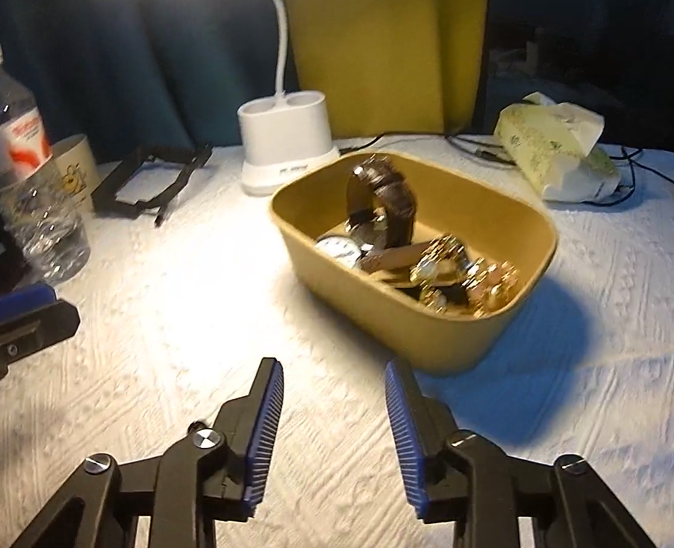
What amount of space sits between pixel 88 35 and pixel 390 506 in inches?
22.00

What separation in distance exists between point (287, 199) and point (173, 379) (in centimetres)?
13.4

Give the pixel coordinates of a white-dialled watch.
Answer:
(341,247)

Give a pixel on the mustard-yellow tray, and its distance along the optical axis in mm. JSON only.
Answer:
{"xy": [463, 342], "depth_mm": 155}

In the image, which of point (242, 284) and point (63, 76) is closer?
point (242, 284)

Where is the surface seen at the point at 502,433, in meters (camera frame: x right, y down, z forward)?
(0.079, 0.076, 0.153)

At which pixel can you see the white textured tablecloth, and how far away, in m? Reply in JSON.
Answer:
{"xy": [608, 360], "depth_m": 0.169}

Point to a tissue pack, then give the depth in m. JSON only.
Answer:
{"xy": [553, 151], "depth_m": 0.258}

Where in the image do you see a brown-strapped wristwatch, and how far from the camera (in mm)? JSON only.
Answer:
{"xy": [385, 199], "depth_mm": 201}

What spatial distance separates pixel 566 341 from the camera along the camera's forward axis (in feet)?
0.607

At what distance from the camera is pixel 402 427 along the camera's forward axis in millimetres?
90

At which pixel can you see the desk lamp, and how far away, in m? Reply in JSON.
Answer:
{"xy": [285, 148], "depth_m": 0.355}

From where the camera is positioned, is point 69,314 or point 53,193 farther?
point 53,193

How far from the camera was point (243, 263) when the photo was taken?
26.8 cm

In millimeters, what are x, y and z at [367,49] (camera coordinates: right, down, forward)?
(33, -236, 339)

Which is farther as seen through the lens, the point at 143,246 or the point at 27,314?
the point at 143,246

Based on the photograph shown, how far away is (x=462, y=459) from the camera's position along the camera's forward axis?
71 mm

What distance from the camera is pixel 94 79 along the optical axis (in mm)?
368

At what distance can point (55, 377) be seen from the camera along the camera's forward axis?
195 millimetres

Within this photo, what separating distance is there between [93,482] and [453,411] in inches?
6.14

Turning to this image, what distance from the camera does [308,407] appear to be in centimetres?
17.8

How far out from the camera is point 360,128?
0.414 m

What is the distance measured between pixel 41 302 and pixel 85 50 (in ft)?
1.297
